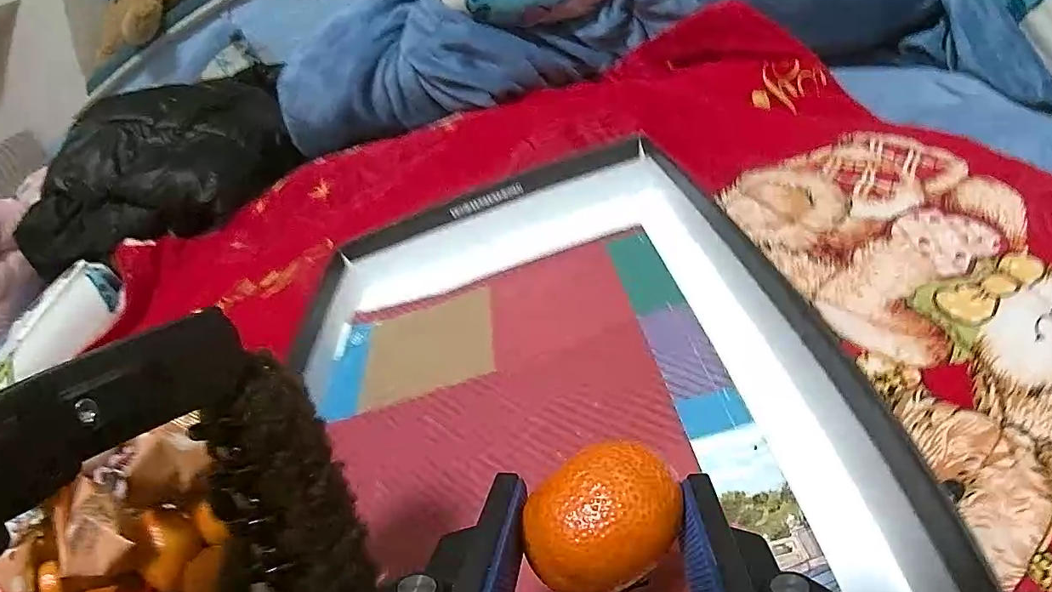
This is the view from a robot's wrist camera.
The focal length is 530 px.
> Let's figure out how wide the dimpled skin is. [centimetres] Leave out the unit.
3.6
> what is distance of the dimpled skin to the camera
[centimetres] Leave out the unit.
9.9
